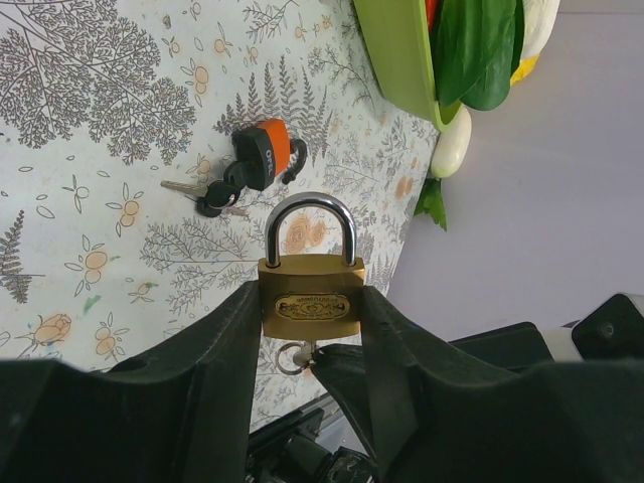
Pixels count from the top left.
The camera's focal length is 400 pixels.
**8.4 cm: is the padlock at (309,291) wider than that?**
no

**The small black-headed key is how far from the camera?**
27.4 cm

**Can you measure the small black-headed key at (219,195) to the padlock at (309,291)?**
16.1 cm

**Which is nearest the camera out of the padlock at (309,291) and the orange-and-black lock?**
the padlock

